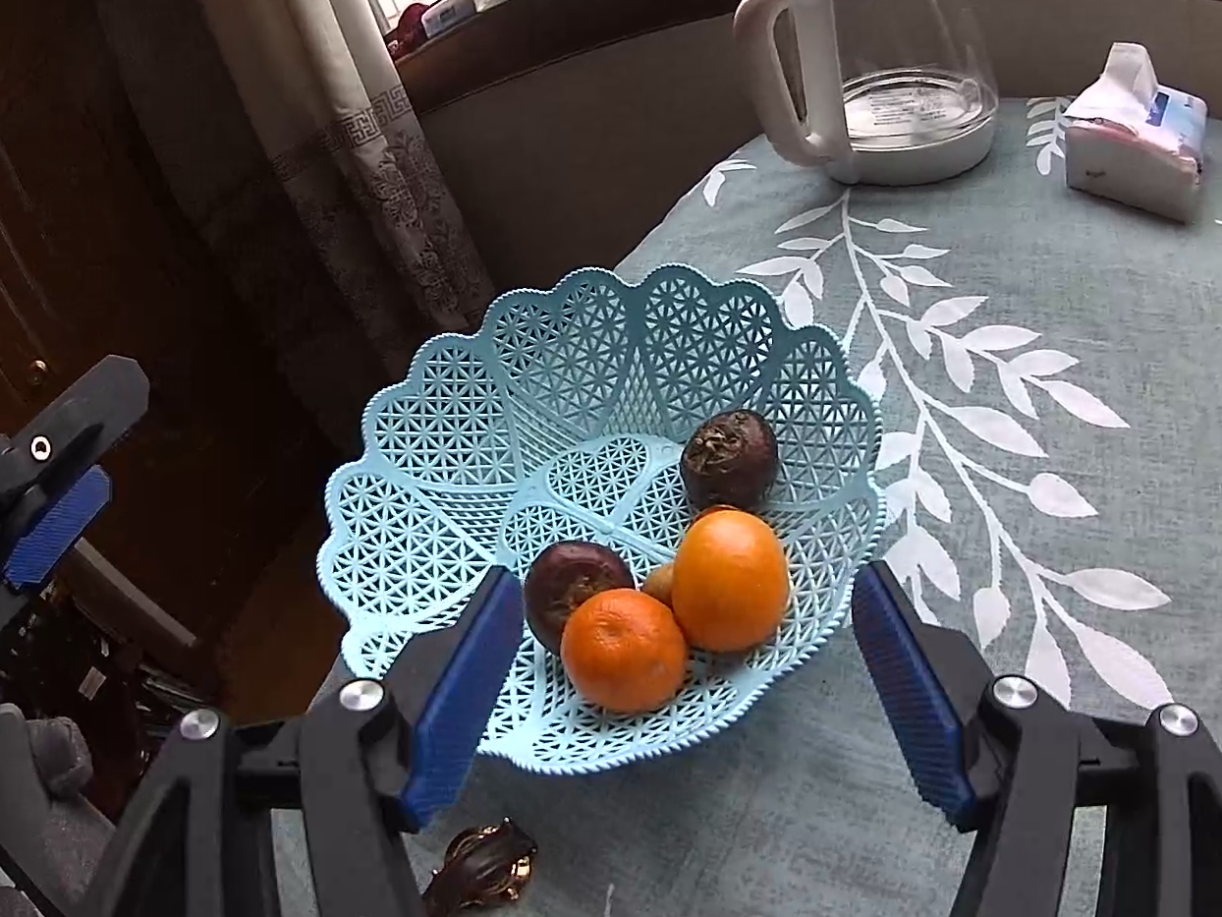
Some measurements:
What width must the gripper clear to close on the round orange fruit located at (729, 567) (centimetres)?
3.5 cm
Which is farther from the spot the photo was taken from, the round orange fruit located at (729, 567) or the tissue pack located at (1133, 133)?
the tissue pack
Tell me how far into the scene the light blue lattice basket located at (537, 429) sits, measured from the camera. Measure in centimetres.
28.3 cm
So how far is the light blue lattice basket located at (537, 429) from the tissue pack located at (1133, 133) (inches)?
15.1 in
